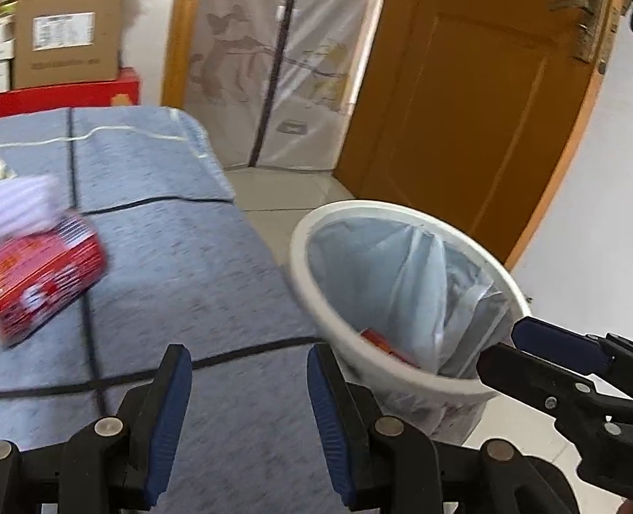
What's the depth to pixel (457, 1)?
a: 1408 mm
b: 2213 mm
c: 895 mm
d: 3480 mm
c
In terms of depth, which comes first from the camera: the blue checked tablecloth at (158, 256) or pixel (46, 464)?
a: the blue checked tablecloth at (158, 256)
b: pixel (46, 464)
b
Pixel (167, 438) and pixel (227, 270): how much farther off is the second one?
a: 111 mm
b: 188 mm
b
